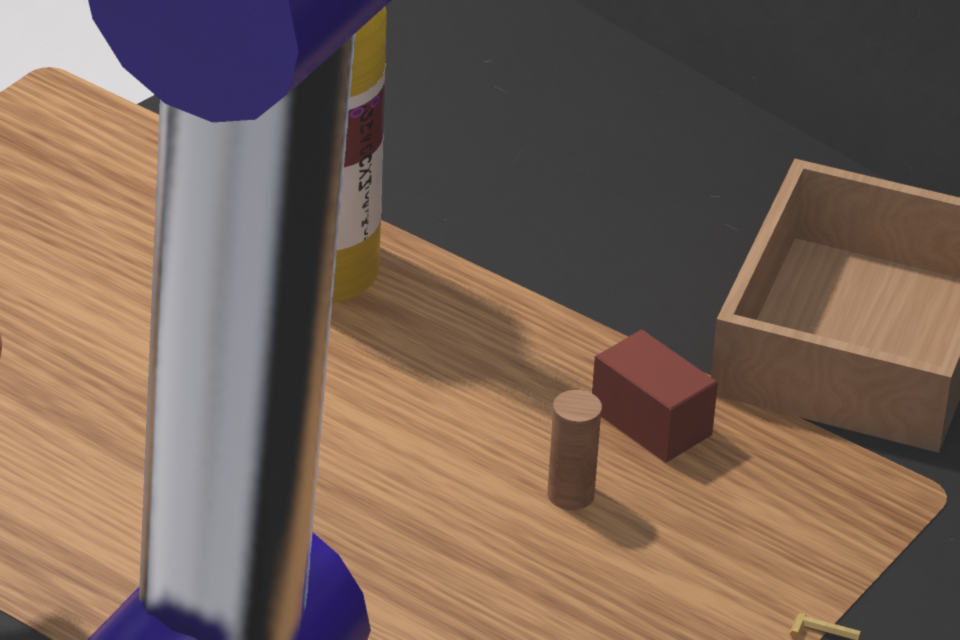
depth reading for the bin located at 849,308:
2.15 m
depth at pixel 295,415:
1.60 m
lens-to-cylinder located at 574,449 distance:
1.98 m
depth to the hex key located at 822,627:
1.93 m
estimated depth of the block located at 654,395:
2.02 m
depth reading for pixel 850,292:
2.17 m
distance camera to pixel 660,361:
2.05 m
